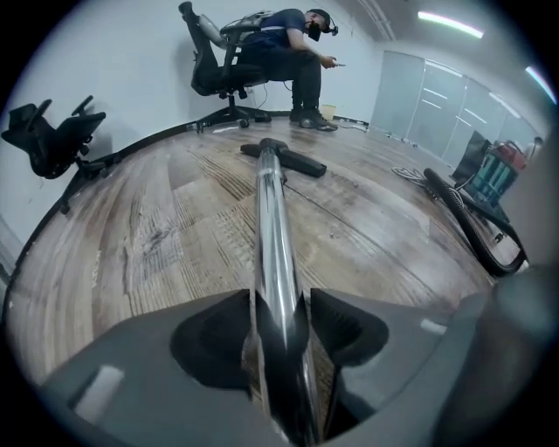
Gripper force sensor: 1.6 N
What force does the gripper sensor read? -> The gripper force sensor reads 1.6 N.
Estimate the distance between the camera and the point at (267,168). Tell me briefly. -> 15.5 cm.
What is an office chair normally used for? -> Sitting at a desk.
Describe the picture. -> A wide-angle gripper view shows a shiny metal rod with a dark end between the jaws, above a wood-look floor, with a seated person, office chairs and glass panels in the background.
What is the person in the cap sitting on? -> A black office chair.
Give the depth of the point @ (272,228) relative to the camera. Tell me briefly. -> Roughly 10.9 cm from the viewpoint.
